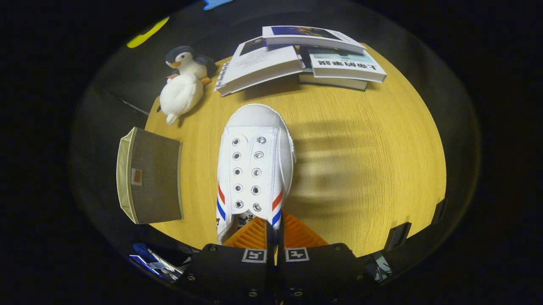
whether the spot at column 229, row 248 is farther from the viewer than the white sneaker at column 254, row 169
no
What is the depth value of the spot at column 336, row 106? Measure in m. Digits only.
0.272
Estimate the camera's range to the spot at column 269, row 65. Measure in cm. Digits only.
20.2
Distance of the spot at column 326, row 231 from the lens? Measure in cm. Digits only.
22.9
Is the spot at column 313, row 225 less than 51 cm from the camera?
yes
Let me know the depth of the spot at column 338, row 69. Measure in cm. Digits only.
21.5
